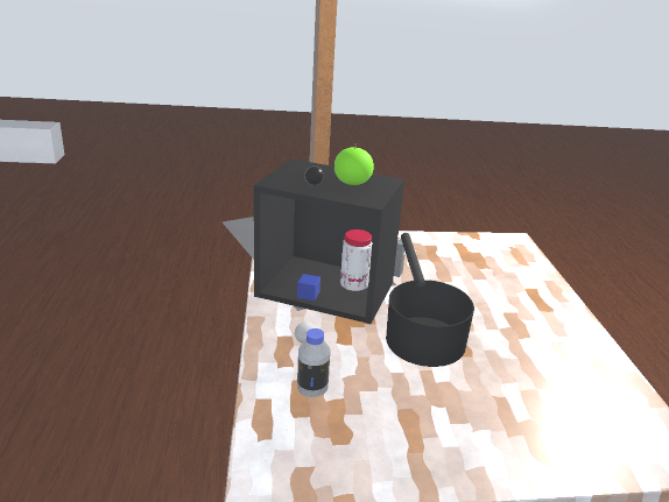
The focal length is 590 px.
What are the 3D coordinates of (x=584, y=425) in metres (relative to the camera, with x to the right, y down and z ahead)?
(0.435, 0.305, 1.006)

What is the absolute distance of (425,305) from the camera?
125.9cm

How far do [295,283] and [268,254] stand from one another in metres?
0.096

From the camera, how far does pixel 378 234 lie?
45.24 inches

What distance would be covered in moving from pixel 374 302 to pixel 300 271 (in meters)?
0.239

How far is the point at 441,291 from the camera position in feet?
4.053

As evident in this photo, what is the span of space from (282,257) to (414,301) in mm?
340

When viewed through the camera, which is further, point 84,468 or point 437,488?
point 84,468

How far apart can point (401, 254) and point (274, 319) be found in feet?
1.143

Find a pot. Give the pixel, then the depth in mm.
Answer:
(427,310), 1263 mm

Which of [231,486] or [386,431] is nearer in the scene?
[231,486]

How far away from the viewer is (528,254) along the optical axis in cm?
157.1

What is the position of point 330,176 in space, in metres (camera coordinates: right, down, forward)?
(-0.009, -0.161, 1.269)

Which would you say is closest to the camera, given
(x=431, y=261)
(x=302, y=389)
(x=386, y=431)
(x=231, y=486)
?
(x=231, y=486)

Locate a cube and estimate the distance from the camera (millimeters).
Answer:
(308, 287), 1279 millimeters

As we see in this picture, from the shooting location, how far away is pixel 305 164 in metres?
1.325

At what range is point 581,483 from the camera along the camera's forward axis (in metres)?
0.896

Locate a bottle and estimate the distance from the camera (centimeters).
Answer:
(314, 365), 101.3 centimeters

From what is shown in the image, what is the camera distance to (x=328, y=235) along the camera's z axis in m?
1.407

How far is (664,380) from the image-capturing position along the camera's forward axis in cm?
236.7

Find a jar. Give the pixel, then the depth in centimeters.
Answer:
(356, 260), 129.0 centimeters
